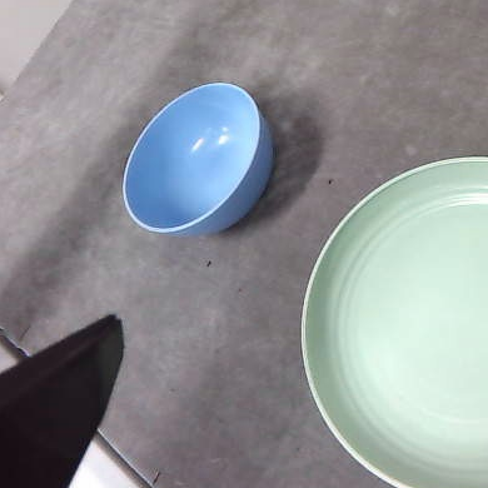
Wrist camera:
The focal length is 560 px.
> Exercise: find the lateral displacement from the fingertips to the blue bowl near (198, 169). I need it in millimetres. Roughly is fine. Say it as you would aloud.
left by one hundred seventeen millimetres
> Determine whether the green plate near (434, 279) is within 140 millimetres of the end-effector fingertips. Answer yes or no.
no
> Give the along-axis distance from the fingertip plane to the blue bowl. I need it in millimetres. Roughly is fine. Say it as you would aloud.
three hundred seventy-seven millimetres
